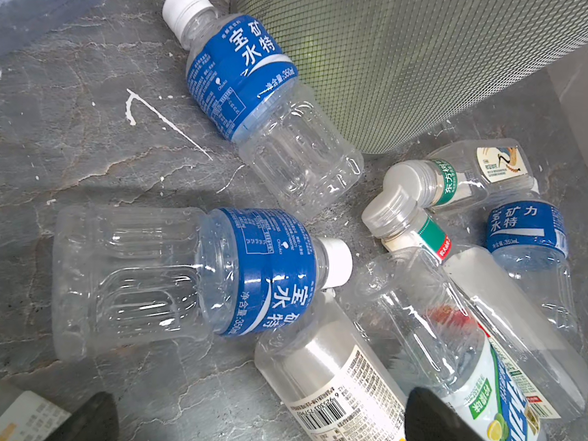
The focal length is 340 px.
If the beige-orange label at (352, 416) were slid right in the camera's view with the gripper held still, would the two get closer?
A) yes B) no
B
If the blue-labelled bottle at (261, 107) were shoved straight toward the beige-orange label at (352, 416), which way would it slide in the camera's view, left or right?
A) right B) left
A
